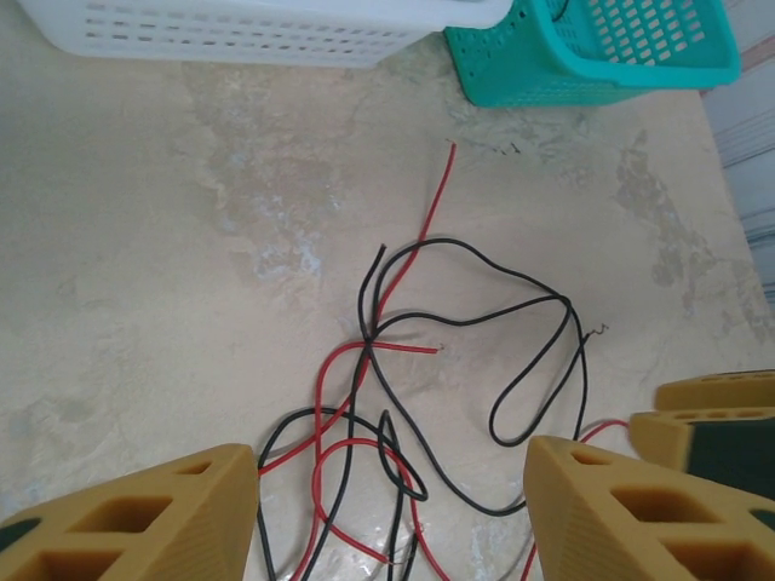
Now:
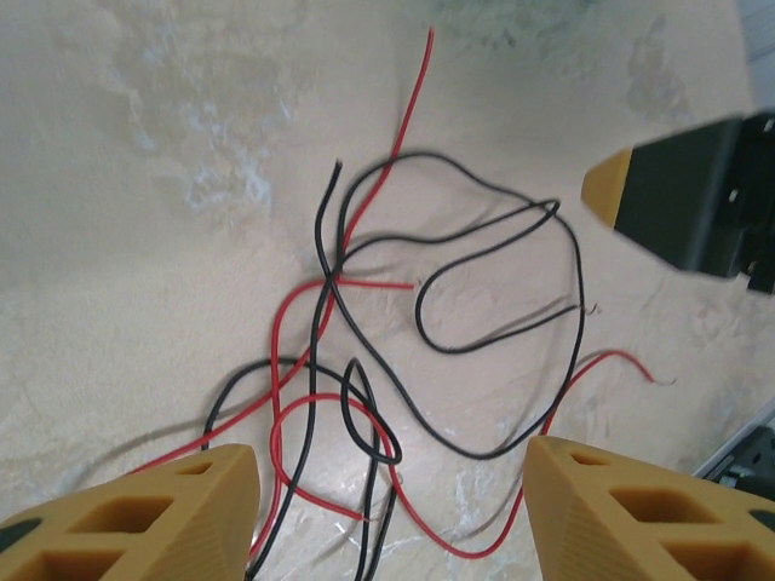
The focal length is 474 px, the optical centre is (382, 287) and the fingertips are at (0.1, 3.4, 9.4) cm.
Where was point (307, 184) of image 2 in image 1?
[350, 261]
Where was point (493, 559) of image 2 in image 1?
out of view
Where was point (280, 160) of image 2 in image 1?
[329, 241]
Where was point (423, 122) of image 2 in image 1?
[444, 215]
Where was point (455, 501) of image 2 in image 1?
[471, 555]
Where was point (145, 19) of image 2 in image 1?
[234, 133]
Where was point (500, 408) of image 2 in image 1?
[512, 467]
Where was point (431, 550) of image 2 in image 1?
out of view
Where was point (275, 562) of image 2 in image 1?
out of view
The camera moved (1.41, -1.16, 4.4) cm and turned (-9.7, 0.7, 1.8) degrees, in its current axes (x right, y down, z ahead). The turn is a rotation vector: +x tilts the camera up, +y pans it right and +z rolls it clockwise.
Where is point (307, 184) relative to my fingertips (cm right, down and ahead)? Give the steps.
Same point in image 1: (350, 261)
Lens distortion: small
Corrected for the turn = (350, 261) rotated by (9.7, -0.7, -1.8) degrees = (341, 180)
Parallax in x = 341 - 307 = 34 px
Pixels from centre = 341 - 382 = -41 px
Depth = (focal length · move right - pixels from centre · move ahead) / parallax = (474 · 1.41 - (-41) · 4.4) / 34 = (668.34 - (-180.4)) / 34 = 848.74 / 34 = 25.0 cm
Right of the camera = (x - centre x) · depth / focal length = (307 - 382) · 25.0 / 474 = -4.0 cm
Down from the camera = (y - centre y) · depth / focal length = (184 - 287) · 25.0 / 474 = -5.4 cm
Offset = (right, down, depth) - fingertips = (-4.0, -5.4, 25.0) - (0.1, 3.4, 9.4) = (-4.1, -8.8, 15.6) cm
Would closing now pinch that exact spot? no
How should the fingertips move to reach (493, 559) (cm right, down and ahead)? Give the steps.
Same point in image 1: out of view, so can't triangulate
Depth by eye ≈ 28.9 cm
Right of the camera ≈ 6.8 cm
Down from the camera ≈ 16.8 cm
Offset = (right, down, depth) - fingertips = (6.8, 16.8, 28.9) - (0.1, 3.4, 9.4) = (6.7, 13.4, 19.5) cm
Would closing now pinch that exact spot? no
